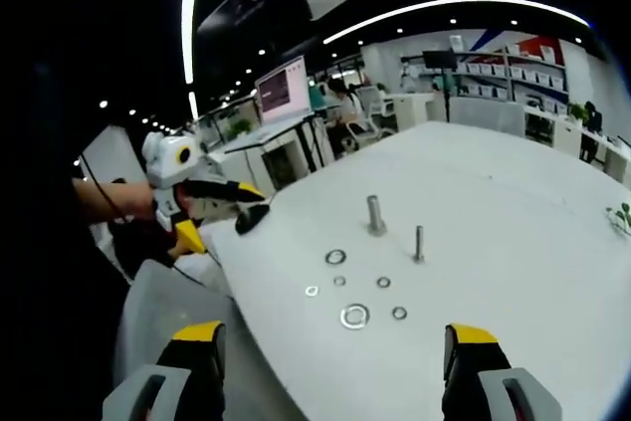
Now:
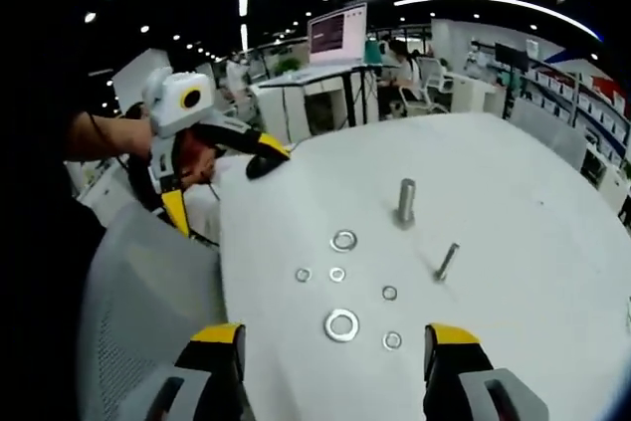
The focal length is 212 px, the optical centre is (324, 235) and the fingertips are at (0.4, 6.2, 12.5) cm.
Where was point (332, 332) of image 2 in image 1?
[348, 324]
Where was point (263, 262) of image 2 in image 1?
[275, 292]
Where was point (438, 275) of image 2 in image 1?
[416, 257]
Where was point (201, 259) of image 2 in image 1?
[219, 305]
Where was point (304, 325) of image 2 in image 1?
[324, 328]
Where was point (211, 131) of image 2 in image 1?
[198, 186]
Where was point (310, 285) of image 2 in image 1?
[319, 296]
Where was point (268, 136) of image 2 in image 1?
[245, 184]
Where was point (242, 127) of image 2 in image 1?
[223, 180]
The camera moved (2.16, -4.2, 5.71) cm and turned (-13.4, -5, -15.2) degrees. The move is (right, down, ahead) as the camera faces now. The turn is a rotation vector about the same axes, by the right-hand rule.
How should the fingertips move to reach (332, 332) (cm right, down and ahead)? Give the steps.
Same point in image 1: (348, 324)
Lens distortion: small
Without the rotation = (348, 324) rotated by (13.4, 5, 15.2) degrees = (348, 276)
Disparity in y = 276 - 332 = -56 px
Pixels from centre = 276 - 235 = 41 px
Depth = (focal length × move down - pixels from centre × move ahead) / disparity = (212 × (-4.2) - 41 × 5.71) / (-56) = (-890.4 - 234.11) / (-56) = -1124.51 / (-56) = 20.1 cm
Right of the camera ≈ 0.8 cm
Down from the camera ≈ 9.9 cm
Offset = (right, down, depth) - fingertips = (0.8, 9.9, 20.1) - (0.4, 6.2, 12.5) = (0.4, 3.7, 7.6) cm
Would the fingertips close on that exact spot? no
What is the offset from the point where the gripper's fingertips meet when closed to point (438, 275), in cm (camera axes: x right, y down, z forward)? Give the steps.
Same point in image 1: (416, 257)
Lens distortion: noticeable, but triangulation still works here
Without the rotation = (416, 257) rotated by (13.4, 5, 15.2) degrees = (435, 234)
Disparity in y = 234 - 275 = -41 px
Pixels from centre = 234 - 235 = -1 px
Depth = (focal length × move down - pixels from centre × move ahead) / disparity = (212 × (-4.2) - (-1) × 5.71) / (-41) = (-890.4 - (-5.71)) / (-41) = -884.69 / (-41) = 21.6 cm
Right of the camera ≈ 13.1 cm
Down from the camera ≈ 4.6 cm
Offset = (right, down, depth) - fingertips = (13.1, 4.6, 21.6) - (0.4, 6.2, 12.5) = (12.7, -1.6, 9.1) cm
Would the fingertips close on that exact spot? no
